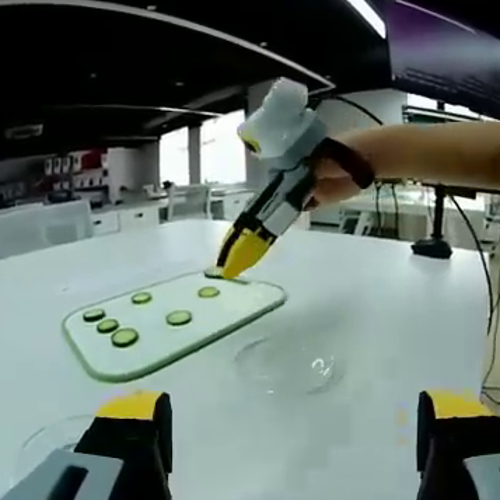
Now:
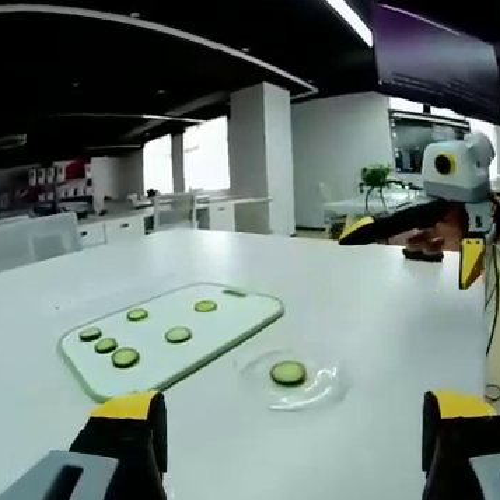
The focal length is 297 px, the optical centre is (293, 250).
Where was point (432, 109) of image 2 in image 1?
[446, 106]
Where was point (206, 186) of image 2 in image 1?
[222, 179]
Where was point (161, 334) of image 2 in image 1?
[163, 316]
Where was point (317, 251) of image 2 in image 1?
[325, 243]
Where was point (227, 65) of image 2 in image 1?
[245, 59]
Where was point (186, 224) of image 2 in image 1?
[200, 216]
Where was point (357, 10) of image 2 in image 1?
[373, 5]
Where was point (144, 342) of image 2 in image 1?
[145, 323]
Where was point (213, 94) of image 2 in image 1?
[231, 87]
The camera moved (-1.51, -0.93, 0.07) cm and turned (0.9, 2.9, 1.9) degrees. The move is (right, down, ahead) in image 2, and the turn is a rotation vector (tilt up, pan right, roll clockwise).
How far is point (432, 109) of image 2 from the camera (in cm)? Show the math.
In image 1: (446, 106)
Lens distortion: too large to triangulate
Estimated depth ≈ 89.2 cm
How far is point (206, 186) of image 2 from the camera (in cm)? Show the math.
In image 1: (222, 179)
Lens distortion: small
With the camera's turn undone = (222, 179) rotated by (-0.9, -2.9, -1.9) degrees = (204, 186)
Parallax in x = 204 − 206 = -2 px, too small to triangulate
Estimated depth ≈ 576.0 cm
